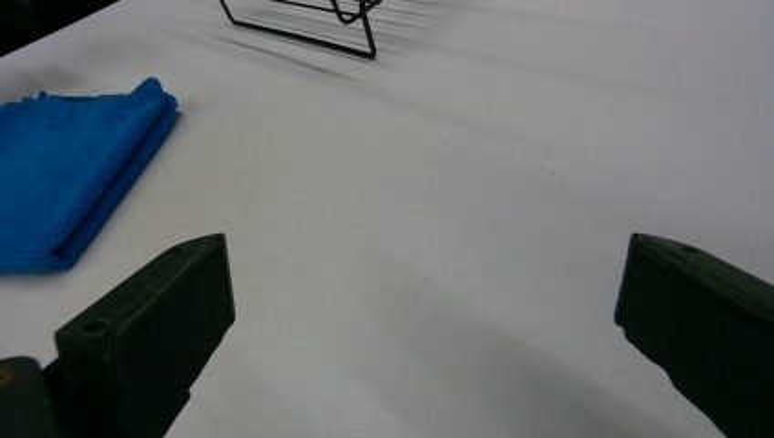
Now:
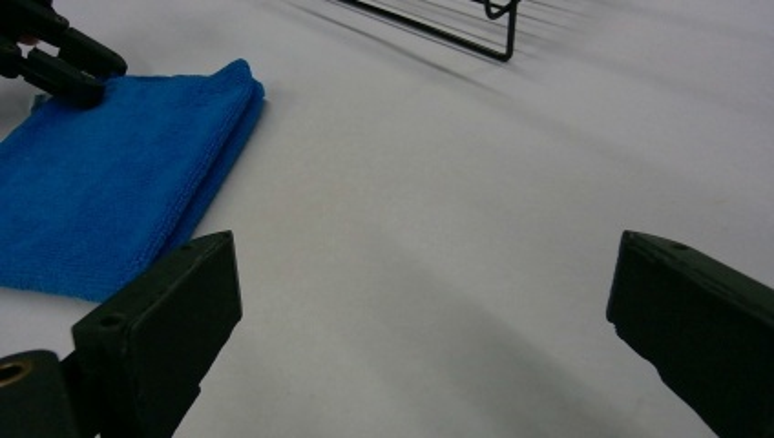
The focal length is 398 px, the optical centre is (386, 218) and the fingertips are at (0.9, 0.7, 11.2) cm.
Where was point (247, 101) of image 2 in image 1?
[160, 111]
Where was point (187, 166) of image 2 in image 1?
[101, 162]
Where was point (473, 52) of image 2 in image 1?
[346, 54]
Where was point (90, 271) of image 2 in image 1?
[14, 246]
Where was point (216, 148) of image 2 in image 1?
[129, 148]
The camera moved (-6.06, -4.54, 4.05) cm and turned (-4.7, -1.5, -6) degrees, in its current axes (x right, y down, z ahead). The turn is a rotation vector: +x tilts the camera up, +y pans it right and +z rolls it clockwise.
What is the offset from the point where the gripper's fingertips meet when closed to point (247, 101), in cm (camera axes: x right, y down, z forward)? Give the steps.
Match in image 1: (160, 111)
Lens distortion: small
Without the rotation = (160, 111) rotated by (4.7, 1.5, 6) degrees = (182, 54)
Parallax in x = 182 - 247 = -65 px
Pixels from centre = 182 - 386 = -204 px
Depth = (focal length * move right - pixels from centre * move ahead) / parallax = (398 * (-6.06) - (-204) * 4.05) / (-65) = (-2411.88 - (-826.2)) / (-65) = -1585.68 / (-65) = 24.4 cm
Right of the camera = (x - centre x) * depth / focal length = (247 - 386) * 24.4 / 398 = -8.5 cm
Down from the camera = (y - centre y) * depth / focal length = (101 - 218) * 24.4 / 398 = -7.2 cm
From the fingertips = (right, down, depth) - fingertips = (-8.5, -7.2, 24.4) - (0.9, 0.7, 11.2) = (-9.4, -7.9, 13.2) cm
Between the fingers? no
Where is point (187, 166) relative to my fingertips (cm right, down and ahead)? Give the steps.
Match in image 1: (101, 162)
Lens distortion: small
Without the rotation = (101, 162) rotated by (4.7, 1.5, 6) degrees = (121, 100)
Parallax in x = 121 - 187 = -66 px
Pixels from centre = 121 - 386 = -265 px
Depth = (focal length * move right - pixels from centre * move ahead) / parallax = (398 * (-6.06) - (-265) * 4.05) / (-66) = (-2411.88 - (-1073.25)) / (-66) = -1338.63 / (-66) = 20.3 cm
Right of the camera = (x - centre x) * depth / focal length = (187 - 386) * 20.3 / 398 = -10.2 cm
Down from the camera = (y - centre y) * depth / focal length = (166 - 218) * 20.3 / 398 = -2.7 cm
From the fingertips = (right, down, depth) - fingertips = (-10.2, -2.7, 20.3) - (0.9, 0.7, 11.2) = (-11.1, -3.4, 9.1) cm
Between the fingers? no
